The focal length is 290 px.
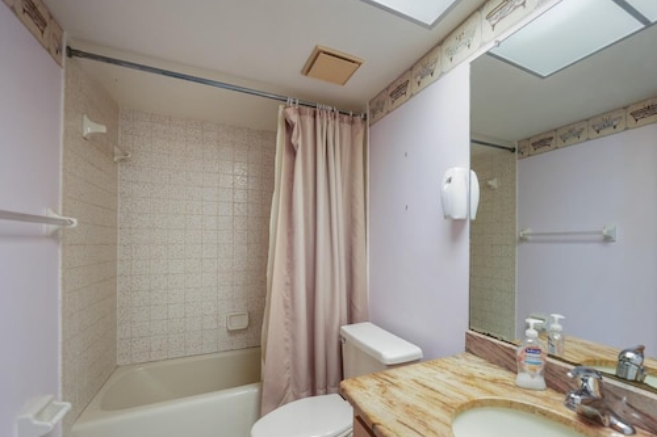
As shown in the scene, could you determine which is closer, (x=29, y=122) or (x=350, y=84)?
(x=29, y=122)

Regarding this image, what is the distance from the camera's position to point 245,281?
7.69ft

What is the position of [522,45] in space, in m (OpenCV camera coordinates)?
(0.68, -0.60, 0.99)

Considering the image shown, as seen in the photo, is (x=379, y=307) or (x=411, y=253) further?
(x=379, y=307)

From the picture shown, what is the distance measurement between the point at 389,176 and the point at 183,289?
1.68 m

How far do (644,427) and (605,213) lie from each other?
523mm

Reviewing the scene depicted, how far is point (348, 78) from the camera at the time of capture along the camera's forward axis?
163 centimetres

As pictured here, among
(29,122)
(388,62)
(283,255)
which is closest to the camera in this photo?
(29,122)

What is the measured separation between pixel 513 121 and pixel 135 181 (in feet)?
7.50

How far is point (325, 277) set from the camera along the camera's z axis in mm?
1751

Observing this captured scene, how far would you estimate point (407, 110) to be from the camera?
1.52m

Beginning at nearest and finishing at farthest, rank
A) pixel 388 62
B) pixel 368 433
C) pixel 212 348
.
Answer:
pixel 368 433 < pixel 388 62 < pixel 212 348

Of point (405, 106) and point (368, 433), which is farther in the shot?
point (405, 106)

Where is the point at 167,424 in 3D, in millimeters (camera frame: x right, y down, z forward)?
(-801, 1057, 1509)

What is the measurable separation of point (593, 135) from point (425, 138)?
694 mm

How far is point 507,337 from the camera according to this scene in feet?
3.02

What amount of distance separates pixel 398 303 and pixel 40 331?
4.90 feet

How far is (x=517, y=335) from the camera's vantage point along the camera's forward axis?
2.96ft

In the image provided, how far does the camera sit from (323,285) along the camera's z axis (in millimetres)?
1737

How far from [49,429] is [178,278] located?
46.7 inches

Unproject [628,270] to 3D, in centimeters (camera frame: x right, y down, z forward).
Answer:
(80, 14, 68)

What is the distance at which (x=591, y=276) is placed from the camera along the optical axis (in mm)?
758

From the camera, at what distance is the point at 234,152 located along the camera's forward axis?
2.40 m
